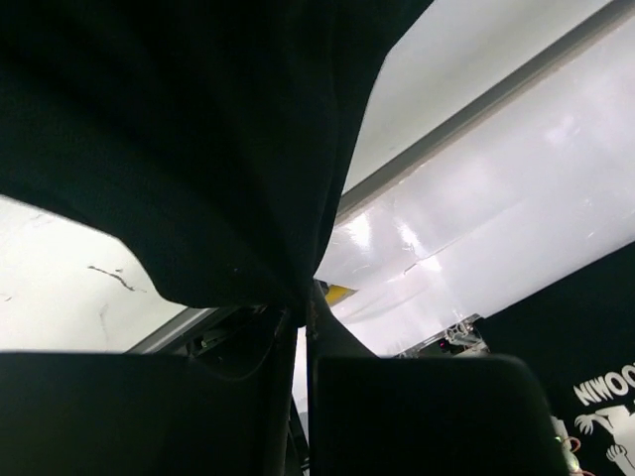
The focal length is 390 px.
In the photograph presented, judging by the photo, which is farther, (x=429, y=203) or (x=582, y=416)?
(x=582, y=416)

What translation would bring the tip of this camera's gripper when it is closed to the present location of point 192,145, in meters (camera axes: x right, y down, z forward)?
(-0.046, -0.057, 0.015)

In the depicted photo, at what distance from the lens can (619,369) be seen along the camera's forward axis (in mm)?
631

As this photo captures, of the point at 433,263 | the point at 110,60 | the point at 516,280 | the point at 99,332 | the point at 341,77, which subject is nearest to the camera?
the point at 110,60

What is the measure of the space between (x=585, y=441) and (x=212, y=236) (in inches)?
29.03

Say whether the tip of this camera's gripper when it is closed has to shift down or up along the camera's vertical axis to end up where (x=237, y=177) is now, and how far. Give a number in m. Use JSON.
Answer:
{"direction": "up", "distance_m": 0.046}

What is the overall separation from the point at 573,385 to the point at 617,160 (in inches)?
18.66

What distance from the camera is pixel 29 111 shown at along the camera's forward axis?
0.134 meters

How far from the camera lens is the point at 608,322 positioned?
0.645 m

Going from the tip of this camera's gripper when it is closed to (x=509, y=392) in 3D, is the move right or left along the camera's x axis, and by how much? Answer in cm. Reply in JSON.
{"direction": "right", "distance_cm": 2.2}

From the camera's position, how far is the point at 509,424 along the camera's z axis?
30mm

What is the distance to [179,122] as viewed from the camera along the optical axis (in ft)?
0.513

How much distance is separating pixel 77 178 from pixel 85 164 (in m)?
0.010

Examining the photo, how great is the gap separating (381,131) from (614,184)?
323 mm

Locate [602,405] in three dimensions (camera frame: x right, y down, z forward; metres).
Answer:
(0.467, 0.268, 0.632)

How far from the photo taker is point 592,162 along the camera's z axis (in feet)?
1.074

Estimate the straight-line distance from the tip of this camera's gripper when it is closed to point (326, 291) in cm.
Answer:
20.4

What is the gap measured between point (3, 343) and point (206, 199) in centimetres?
19.0

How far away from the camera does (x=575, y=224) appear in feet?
1.494

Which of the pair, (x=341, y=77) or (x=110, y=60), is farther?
(x=341, y=77)

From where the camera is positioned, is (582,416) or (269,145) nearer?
(269,145)

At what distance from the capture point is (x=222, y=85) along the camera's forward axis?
0.148 metres

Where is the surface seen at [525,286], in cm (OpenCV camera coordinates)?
(33.3, 7.1, 62.1)

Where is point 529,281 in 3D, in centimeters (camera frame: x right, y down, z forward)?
(32.9, 6.1, 60.2)

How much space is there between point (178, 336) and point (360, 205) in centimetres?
19.2

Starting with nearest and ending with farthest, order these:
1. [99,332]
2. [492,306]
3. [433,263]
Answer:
[99,332], [433,263], [492,306]

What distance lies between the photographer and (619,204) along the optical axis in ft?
1.494
